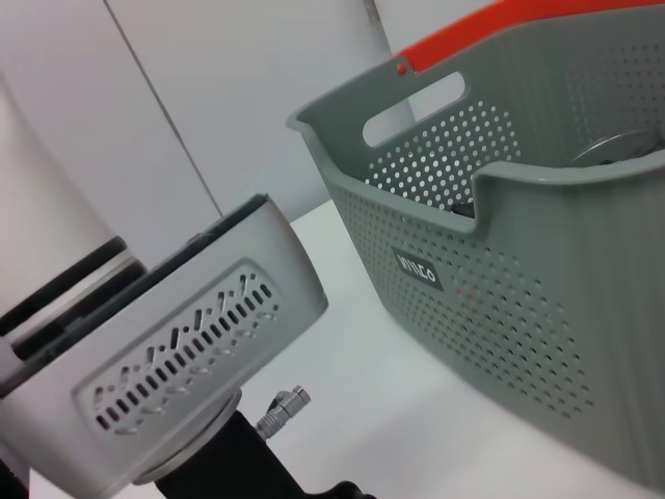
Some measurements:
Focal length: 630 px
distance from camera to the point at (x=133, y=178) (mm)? 787 millimeters
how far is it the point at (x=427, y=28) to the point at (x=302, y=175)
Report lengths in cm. 25.8 centimeters
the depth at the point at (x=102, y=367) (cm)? 19.4 centimeters
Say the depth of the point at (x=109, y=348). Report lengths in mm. 194 millimeters
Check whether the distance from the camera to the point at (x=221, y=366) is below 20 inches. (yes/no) Yes
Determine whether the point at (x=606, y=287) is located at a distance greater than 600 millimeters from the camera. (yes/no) No
